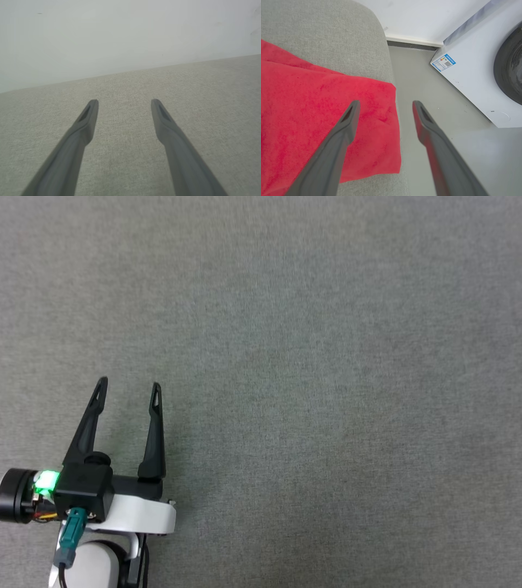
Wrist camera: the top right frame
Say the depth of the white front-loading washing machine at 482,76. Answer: 0.665 m
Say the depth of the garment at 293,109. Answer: 0.140 m
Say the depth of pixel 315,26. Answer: 0.213 m
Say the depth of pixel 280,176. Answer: 0.122 m
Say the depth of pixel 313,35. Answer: 0.206 m
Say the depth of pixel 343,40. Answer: 0.231 m
